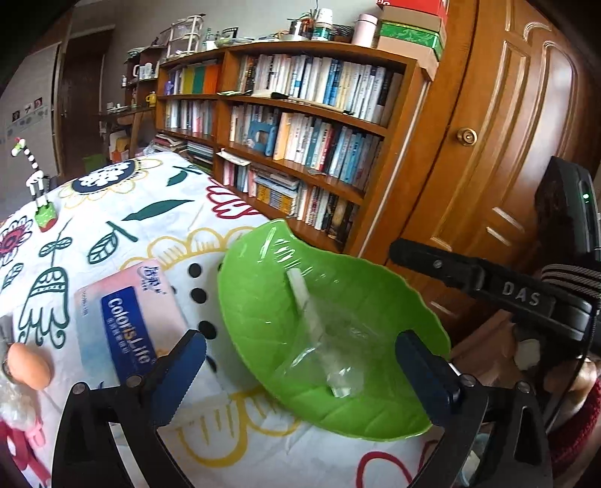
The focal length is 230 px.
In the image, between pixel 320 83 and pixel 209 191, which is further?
pixel 320 83

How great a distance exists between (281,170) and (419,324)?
80.9 cm

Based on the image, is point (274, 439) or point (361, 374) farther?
point (361, 374)

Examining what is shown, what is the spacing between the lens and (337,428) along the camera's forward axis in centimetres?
11.7

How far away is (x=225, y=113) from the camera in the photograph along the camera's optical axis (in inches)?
35.55

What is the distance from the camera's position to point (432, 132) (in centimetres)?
65.8

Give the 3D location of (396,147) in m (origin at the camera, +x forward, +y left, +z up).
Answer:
(0.643, -0.306, 0.382)

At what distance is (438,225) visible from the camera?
0.820m

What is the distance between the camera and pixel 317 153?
83.1 centimetres

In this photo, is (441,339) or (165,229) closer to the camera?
(441,339)

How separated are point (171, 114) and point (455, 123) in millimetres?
1649

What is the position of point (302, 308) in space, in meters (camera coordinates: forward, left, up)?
(0.216, -0.001, -0.042)

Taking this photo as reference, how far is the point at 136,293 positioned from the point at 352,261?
210 millimetres

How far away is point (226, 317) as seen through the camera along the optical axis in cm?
15.0

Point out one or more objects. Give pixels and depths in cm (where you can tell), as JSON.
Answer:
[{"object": "bed", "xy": [158, 225], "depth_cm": 26.2}, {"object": "peach sponge", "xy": [28, 370]}, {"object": "green leaf-shaped dish", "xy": [263, 300], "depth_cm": 21.7}, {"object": "tissue pack", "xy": [124, 330], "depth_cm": 11.4}, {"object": "clear plastic bag", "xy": [331, 349]}]

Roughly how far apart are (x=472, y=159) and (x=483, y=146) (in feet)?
0.246

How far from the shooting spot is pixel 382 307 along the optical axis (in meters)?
0.233

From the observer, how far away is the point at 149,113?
1156 millimetres
